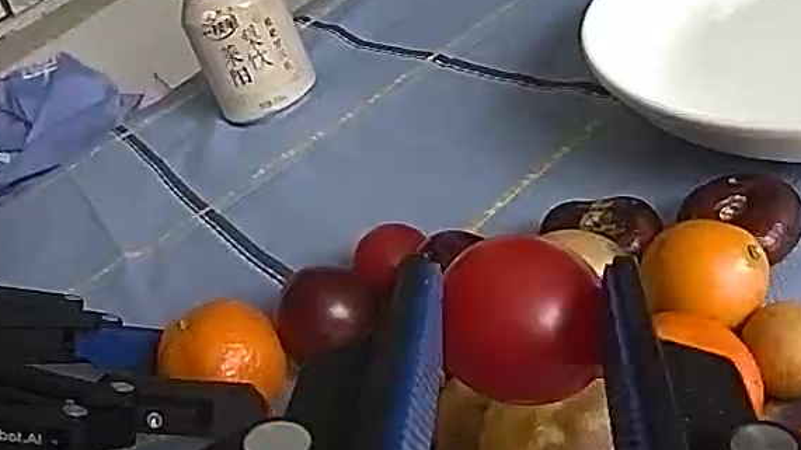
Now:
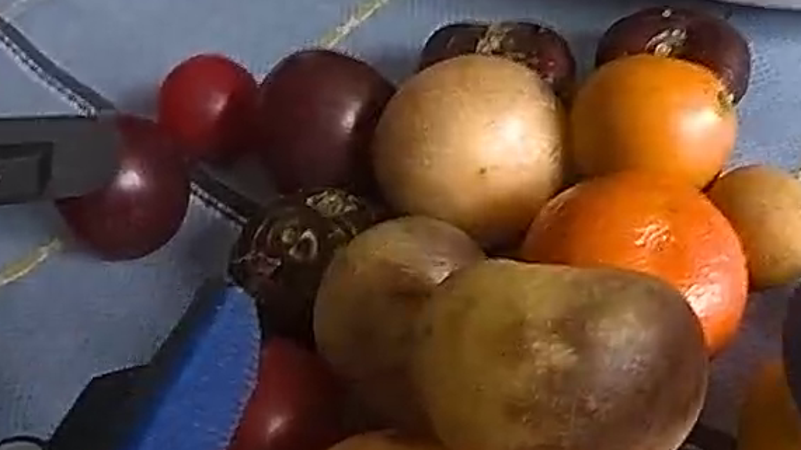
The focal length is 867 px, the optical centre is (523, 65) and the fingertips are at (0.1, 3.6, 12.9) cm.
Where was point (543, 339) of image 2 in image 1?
[544, 424]
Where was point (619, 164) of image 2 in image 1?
[665, 310]
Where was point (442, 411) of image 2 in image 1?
out of view
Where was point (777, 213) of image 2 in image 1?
[794, 339]
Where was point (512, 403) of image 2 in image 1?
out of view
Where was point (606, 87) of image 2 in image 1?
[662, 251]
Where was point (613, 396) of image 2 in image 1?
out of view
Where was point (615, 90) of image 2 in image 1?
[668, 253]
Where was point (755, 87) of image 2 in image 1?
out of view
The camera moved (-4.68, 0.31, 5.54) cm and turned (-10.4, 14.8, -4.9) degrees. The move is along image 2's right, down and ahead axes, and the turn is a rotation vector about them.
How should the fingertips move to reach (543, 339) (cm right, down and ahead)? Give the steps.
In image 1: (544, 424)
Lens distortion: significant, but it mostly cancels in the depth
Without the rotation = (544, 424) rotated by (10.4, -14.8, 4.9) degrees = (297, 249)
Parallax in x = 297 - 543 = -246 px
Pixels from centre = 297 - 523 = -226 px
Depth = (focal length * move right - pixels from centre * move ahead) / parallax = (867 * (-4.68) - (-226) * 5.54) / (-246) = (-4057.56 - (-1252.04)) / (-246) = -2805.52 / (-246) = 11.4 cm
Right of the camera = (x - centre x) * depth / focal length = (543 - 523) * 11.4 / 867 = 0.3 cm
Down from the camera = (y - centre y) * depth / focal length = (339 - 65) * 11.4 / 867 = 3.6 cm
Offset = (right, down, depth) - fingertips = (0.3, 3.6, 11.4) - (0.1, 3.6, 12.9) = (0.2, 0.0, -1.5) cm
Between the fingers? yes
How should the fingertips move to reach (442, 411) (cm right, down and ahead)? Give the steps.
In image 1: out of view, so can't triangulate
Estimated depth: about 12.1 cm
Right of the camera: about -1.2 cm
Down from the camera: about 5.1 cm
Offset = (right, down, depth) - fingertips = (-1.2, 5.1, 12.1) - (0.1, 3.6, 12.9) = (-1.3, 1.5, -0.8) cm
Between the fingers? maybe
